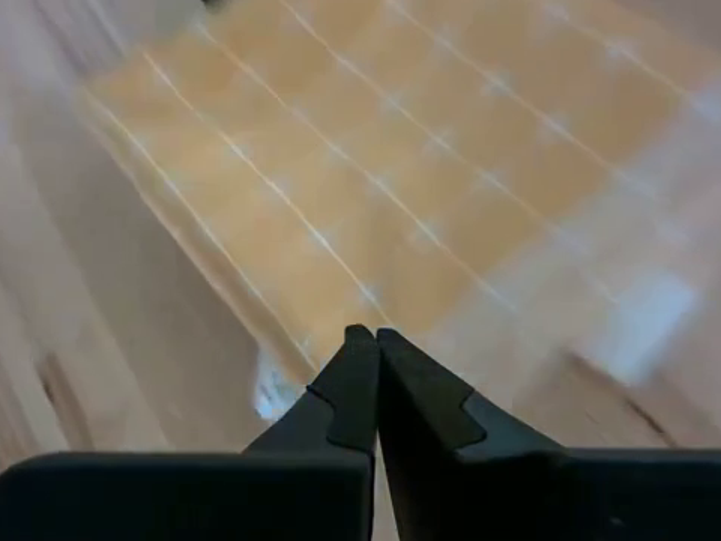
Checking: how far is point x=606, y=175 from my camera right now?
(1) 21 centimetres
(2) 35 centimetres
(1)
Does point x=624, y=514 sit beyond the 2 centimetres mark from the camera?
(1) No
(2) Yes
(2)
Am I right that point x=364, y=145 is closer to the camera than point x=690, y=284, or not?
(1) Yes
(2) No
(2)
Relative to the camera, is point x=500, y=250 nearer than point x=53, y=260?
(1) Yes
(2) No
(1)
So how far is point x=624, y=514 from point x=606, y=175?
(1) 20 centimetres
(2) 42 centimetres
(1)
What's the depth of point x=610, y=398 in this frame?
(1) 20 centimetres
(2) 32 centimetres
(1)
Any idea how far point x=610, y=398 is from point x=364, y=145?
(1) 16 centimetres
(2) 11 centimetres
(1)
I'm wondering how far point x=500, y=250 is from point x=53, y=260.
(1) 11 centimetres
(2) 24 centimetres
(2)
